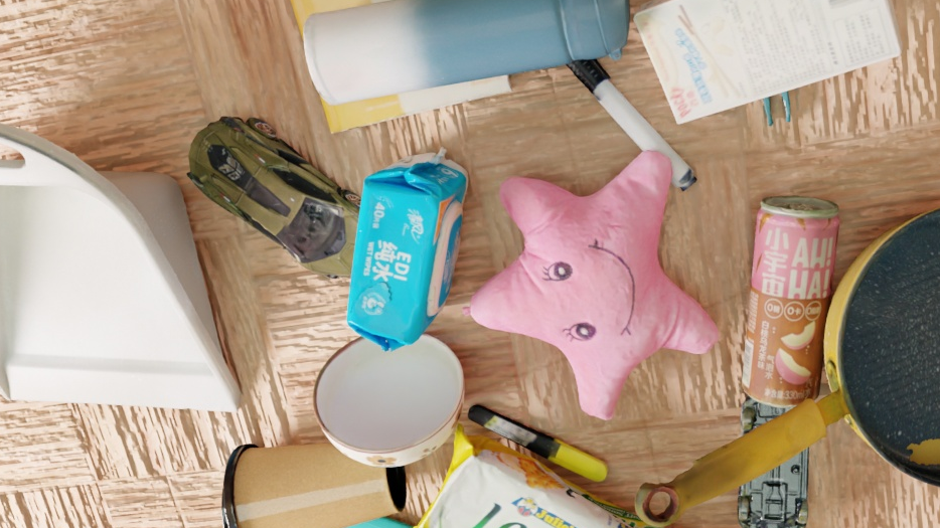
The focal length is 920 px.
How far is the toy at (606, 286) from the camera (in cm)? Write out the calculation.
Opposite edges: (606, 184), (606, 420)
Physical size ~ 17.4 cm
Apparent size = 420 - 184 = 236 px
Distance = focal length * physical size / apparent size = 920 * 17.4 / 236 = 67.8 cm
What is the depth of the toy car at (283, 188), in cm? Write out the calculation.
Opposite edges: (197, 133), (354, 245)
Physical size ~ 14.8 cm
Apparent size = sqrt((354 - 197)**2 + (245 - 133)**2) = 193 px
Distance = focal length * physical size / apparent size = 920 * 14.8 / 193 = 70.5 cm
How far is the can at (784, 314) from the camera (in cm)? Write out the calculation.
Opposite edges: (800, 196), (779, 407)
Physical size ~ 15.4 cm
Apparent size = sqrt((800 - 779)**2 + (407 - 196)**2) = 212 px
Distance = focal length * physical size / apparent size = 920 * 15.4 / 212 = 66.8 cm
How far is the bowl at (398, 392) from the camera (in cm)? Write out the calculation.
Opposite edges: (313, 398), (463, 398)
Physical size ~ 11.7 cm
Apparent size = 463 - 313 = 150 px
Distance = focal length * physical size / apparent size = 920 * 11.7 / 150 = 71.8 cm
